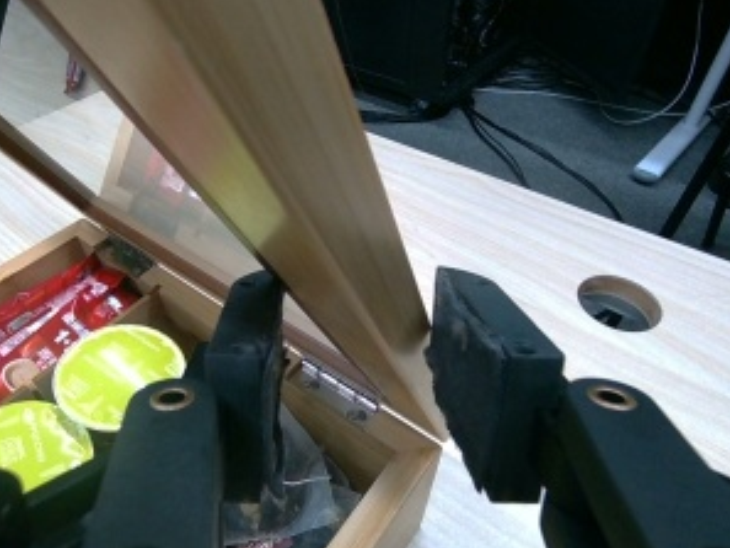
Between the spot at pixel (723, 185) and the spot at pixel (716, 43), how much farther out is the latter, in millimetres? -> 778 mm
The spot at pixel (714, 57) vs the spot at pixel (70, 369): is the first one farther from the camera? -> yes
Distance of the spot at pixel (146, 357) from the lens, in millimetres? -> 222 mm
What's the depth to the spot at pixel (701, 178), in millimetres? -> 976 mm
